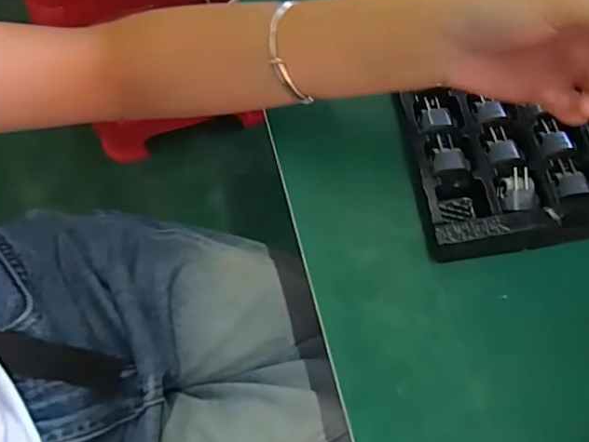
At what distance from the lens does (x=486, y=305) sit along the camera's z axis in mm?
351

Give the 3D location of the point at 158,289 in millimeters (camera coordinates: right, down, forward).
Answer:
(-109, 51, 479)

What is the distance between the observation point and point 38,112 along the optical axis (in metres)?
0.34

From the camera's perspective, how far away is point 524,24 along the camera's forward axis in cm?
24.4

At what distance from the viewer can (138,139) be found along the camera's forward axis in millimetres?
1177

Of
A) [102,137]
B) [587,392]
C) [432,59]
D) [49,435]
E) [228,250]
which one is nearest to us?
[432,59]

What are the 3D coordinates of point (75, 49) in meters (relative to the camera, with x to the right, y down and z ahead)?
(-0.133, -0.108, 0.331)

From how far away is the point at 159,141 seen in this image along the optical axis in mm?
1179

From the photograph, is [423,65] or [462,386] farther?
[462,386]

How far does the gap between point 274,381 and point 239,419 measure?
3.7cm

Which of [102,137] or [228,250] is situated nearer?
[228,250]

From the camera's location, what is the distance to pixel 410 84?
11.75 inches

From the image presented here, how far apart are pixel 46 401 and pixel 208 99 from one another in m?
0.23

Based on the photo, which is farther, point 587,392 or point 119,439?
point 119,439

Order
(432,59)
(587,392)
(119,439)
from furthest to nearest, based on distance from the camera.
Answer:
1. (119,439)
2. (587,392)
3. (432,59)

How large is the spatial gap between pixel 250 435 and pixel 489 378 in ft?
0.65

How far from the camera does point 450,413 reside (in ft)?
1.11

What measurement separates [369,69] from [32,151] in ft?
3.48

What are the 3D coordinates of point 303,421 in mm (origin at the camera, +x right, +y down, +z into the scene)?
(11, 146, 444)

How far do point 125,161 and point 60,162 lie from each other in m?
0.13

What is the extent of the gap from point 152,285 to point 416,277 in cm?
22.9

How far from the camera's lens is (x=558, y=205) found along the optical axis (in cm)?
33.1

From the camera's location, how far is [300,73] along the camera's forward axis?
315 mm
